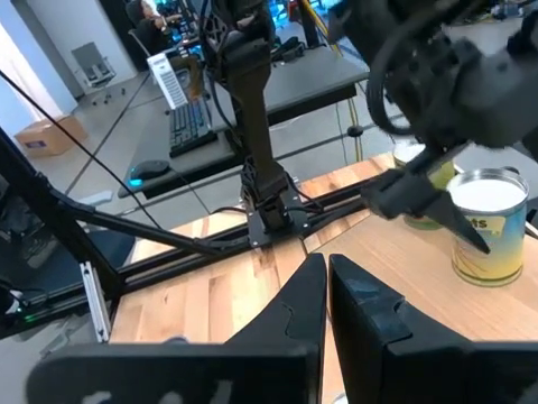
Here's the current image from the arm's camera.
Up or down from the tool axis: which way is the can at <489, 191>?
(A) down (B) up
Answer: (A)
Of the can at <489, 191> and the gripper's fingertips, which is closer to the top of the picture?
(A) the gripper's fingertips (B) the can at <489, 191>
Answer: (B)
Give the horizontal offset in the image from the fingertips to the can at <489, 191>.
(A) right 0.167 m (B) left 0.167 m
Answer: (A)
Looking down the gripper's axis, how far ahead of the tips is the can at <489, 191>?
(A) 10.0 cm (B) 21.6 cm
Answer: (B)
